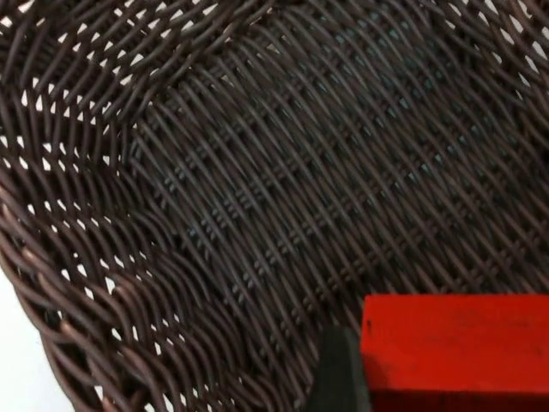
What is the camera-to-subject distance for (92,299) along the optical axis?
0.147 metres

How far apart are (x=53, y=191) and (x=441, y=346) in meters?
0.122

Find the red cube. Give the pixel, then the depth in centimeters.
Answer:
[455,352], 11.7 centimeters

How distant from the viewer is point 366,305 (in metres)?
0.130

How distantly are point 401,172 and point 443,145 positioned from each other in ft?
0.056

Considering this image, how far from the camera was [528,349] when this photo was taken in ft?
0.377

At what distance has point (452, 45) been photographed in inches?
7.51

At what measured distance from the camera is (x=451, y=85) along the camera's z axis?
18.9 cm

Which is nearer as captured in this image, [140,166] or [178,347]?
[178,347]

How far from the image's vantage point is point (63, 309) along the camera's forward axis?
0.142 metres

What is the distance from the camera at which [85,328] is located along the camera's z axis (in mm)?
141

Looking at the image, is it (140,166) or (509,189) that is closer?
(509,189)

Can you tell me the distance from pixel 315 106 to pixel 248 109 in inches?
0.99

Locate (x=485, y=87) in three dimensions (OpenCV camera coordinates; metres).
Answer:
(0.074, -0.047, 0.185)

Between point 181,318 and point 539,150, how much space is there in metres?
0.133

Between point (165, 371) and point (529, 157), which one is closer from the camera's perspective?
point (165, 371)

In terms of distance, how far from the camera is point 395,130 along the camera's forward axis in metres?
0.188

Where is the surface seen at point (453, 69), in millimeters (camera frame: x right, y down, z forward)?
(65, -54, 189)
